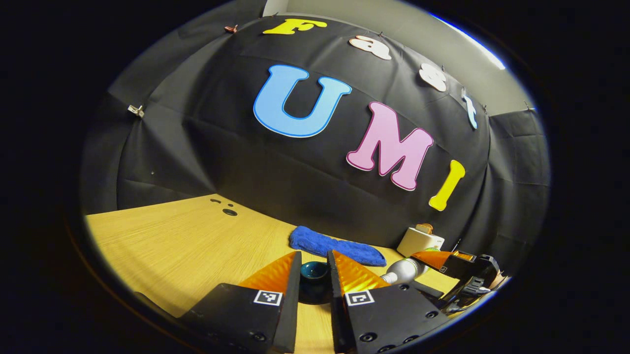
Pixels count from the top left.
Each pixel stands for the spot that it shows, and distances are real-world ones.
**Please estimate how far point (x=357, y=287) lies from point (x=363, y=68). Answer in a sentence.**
In the real scene, point (x=357, y=287) and point (x=363, y=68) are separated by 81.6cm, point to point.

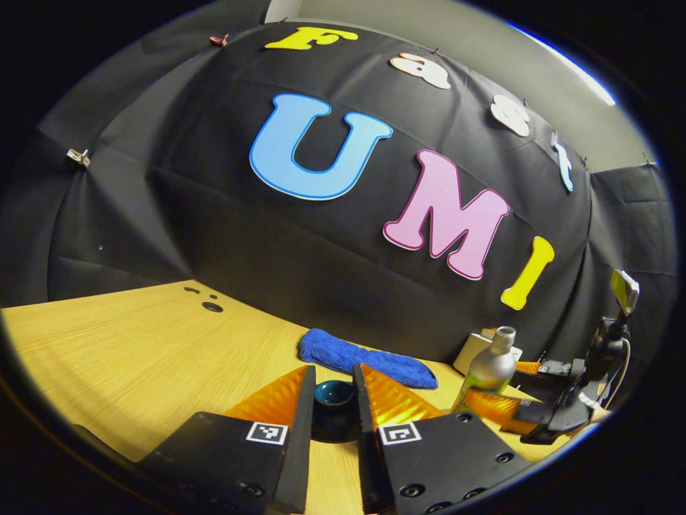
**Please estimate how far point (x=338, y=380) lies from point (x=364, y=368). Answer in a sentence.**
In the real scene, point (x=338, y=380) and point (x=364, y=368) are separated by 2.2cm, point to point.

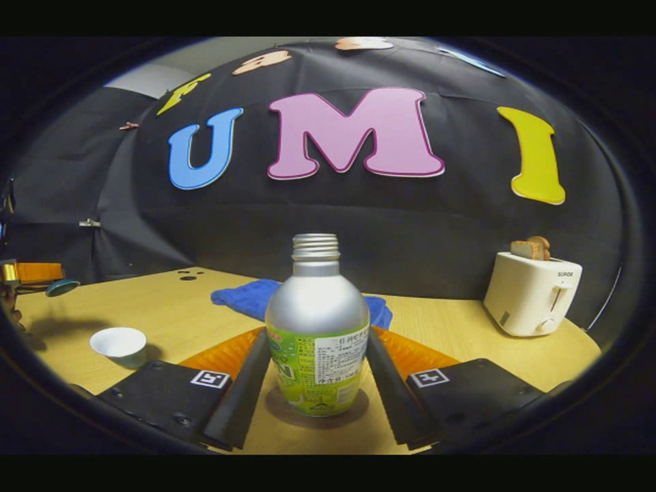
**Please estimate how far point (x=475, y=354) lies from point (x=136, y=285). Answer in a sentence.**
In the real scene, point (x=475, y=354) and point (x=136, y=285) are separated by 81.3cm, point to point.

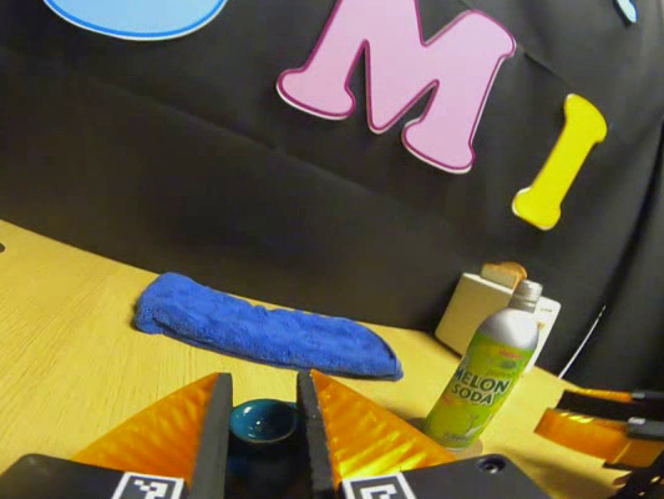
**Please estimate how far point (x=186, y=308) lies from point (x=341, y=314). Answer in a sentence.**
In the real scene, point (x=186, y=308) and point (x=341, y=314) are separated by 29.4cm, point to point.

